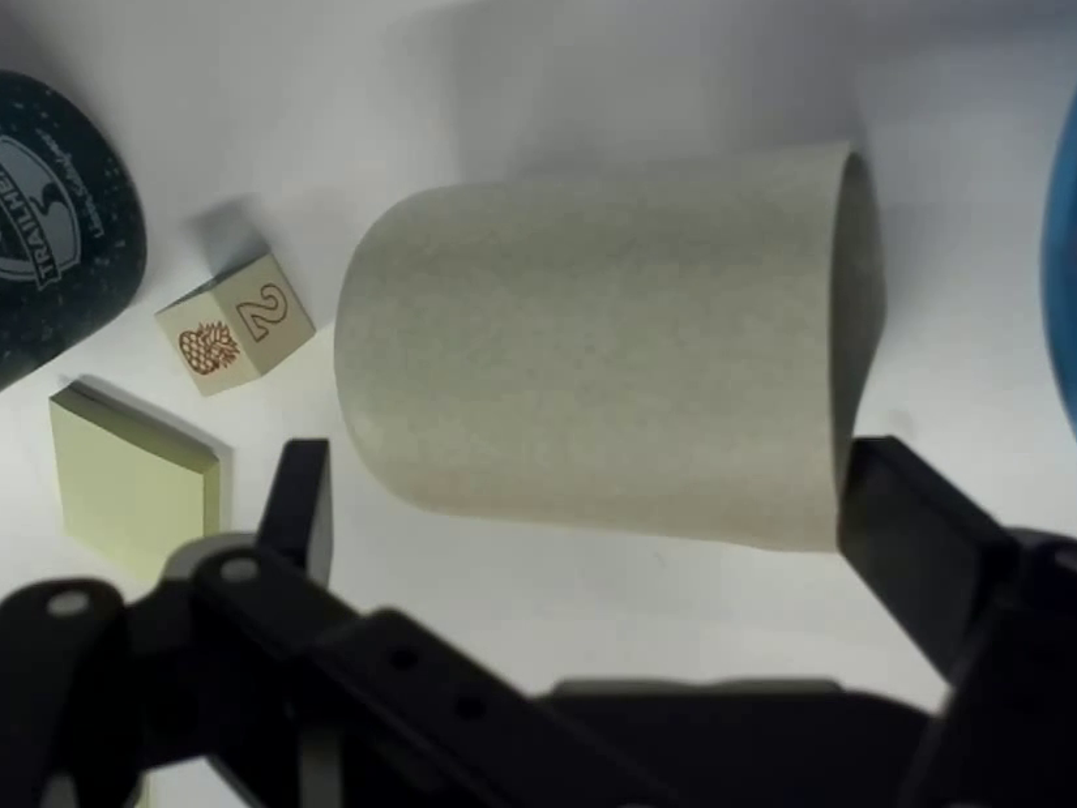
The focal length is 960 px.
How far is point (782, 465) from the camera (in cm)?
15.5
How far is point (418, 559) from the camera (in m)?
0.34
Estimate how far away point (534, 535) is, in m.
0.30
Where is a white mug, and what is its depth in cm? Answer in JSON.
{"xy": [602, 353], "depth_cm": 16.8}
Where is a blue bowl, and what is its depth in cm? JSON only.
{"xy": [1073, 272], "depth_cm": 14.1}
